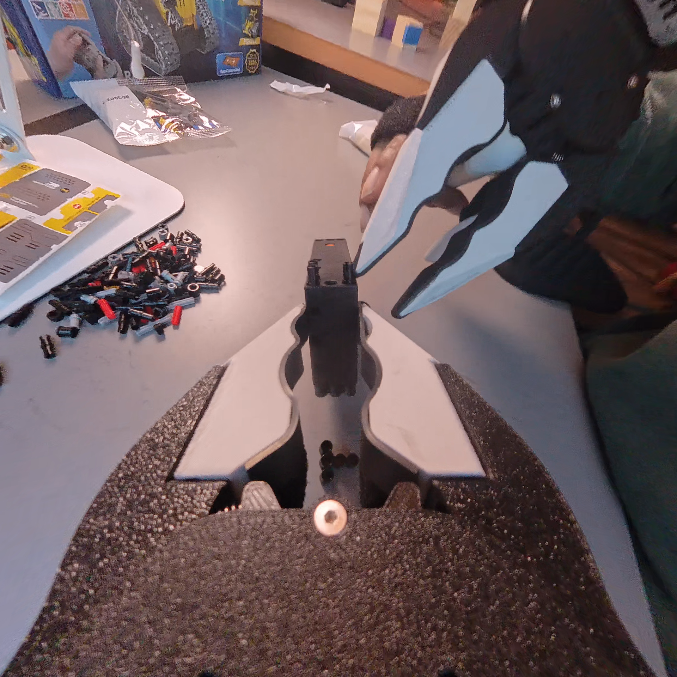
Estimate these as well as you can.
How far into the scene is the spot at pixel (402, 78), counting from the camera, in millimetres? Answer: 489 mm
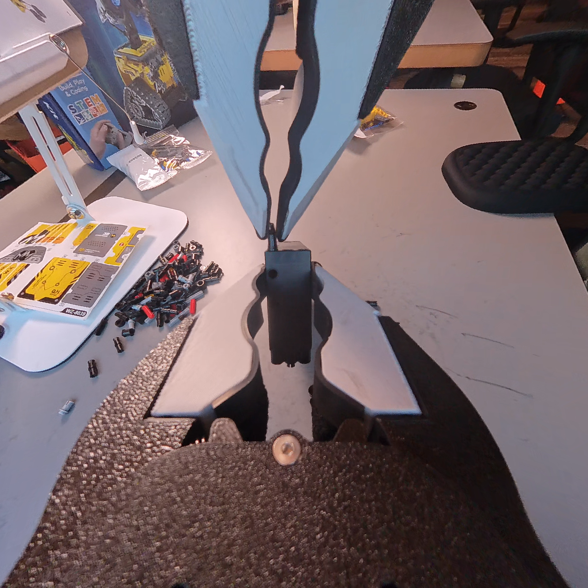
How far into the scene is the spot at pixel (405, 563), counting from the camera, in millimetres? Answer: 39 mm
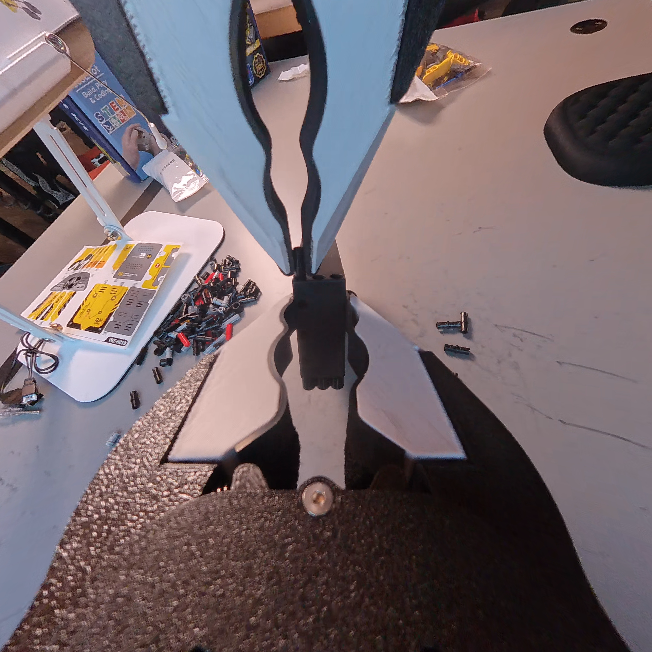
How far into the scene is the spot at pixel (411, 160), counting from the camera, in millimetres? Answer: 299 mm
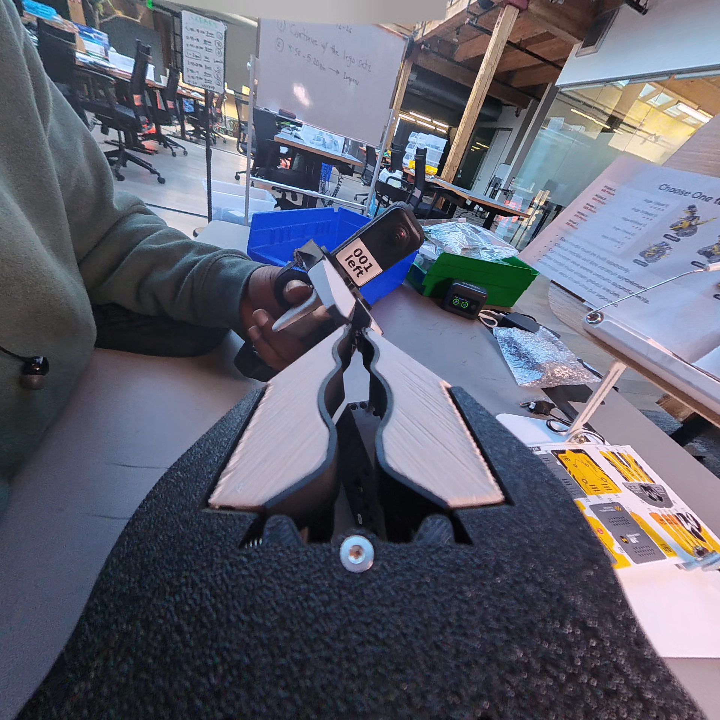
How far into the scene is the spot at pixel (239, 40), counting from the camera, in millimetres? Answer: 4331 mm
